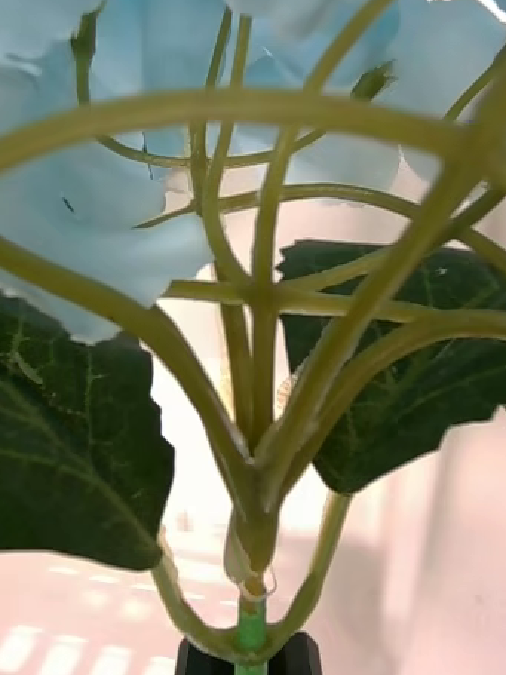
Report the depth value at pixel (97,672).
Roughly 0.274 m
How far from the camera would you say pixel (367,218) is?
Roughly 0.234 m
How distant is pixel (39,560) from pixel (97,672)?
Roughly 0.076 m
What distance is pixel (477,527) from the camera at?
Roughly 0.282 m
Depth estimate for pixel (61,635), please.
Roughly 0.291 m
